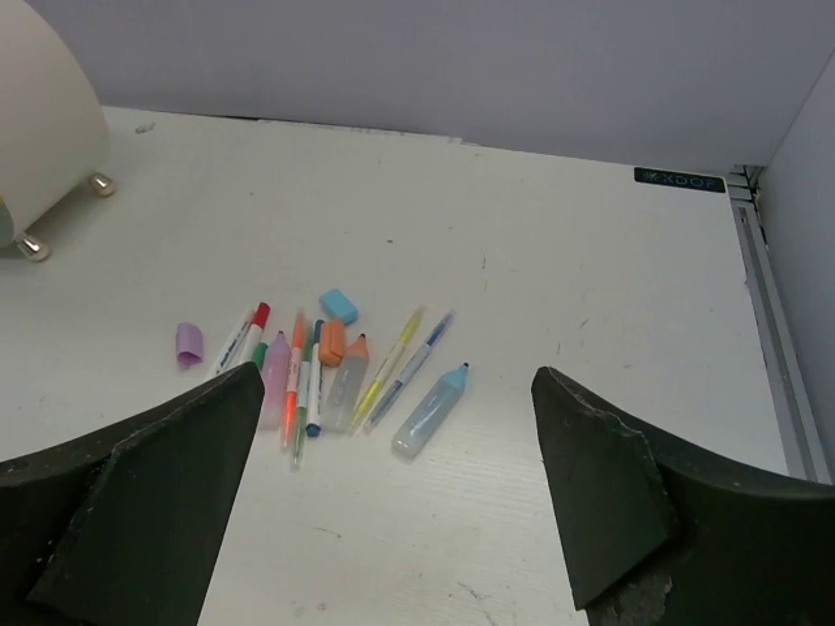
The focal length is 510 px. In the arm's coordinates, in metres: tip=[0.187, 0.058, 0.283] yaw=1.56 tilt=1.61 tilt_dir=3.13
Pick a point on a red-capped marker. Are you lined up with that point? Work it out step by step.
Red-capped marker: at (262, 313)
Going straight down, the gripper lands at: (425, 601)
Offset right in the image ≈ -0.164 m
Offset up in the image ≈ 0.260 m
Image right, in the arm's axes = (cos(yaw), sin(yaw)) = (cos(1.56), sin(1.56)) = (0.011, 1.000)
Image up, in the arm's axes = (-sin(yaw), cos(yaw)) = (-1.000, 0.011)
Move = offset right × image right + offset up × image up = -0.164 × (0.011, 1.000) + 0.260 × (-1.000, 0.011) = (-0.262, -0.161) m
Goal = tip + move = (0.187, 0.058) + (-0.262, -0.161) = (-0.075, -0.103) m
Distance to move = √((-0.262)² + (-0.161)²) = 0.308 m
Lined up (within 0.02 m)? 0.308 ≥ 0.02, so no
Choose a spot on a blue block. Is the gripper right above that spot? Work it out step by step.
Blue block: at (334, 300)
Going straight down, the gripper lands at: (425, 601)
Offset right in the image ≈ -0.089 m
Offset up in the image ≈ 0.268 m
Image right, in the arm's axes = (cos(yaw), sin(yaw)) = (cos(1.56), sin(1.56)) = (0.011, 1.000)
Image up, in the arm's axes = (-sin(yaw), cos(yaw)) = (-1.000, 0.011)
Move = offset right × image right + offset up × image up = -0.089 × (0.011, 1.000) + 0.268 × (-1.000, 0.011) = (-0.269, -0.086) m
Goal = tip + move = (0.187, 0.058) + (-0.269, -0.086) = (-0.082, -0.028) m
Distance to move = √((-0.269)² + (-0.086)²) = 0.282 m
Lined up (within 0.02 m)? 0.282 ≥ 0.02, so no
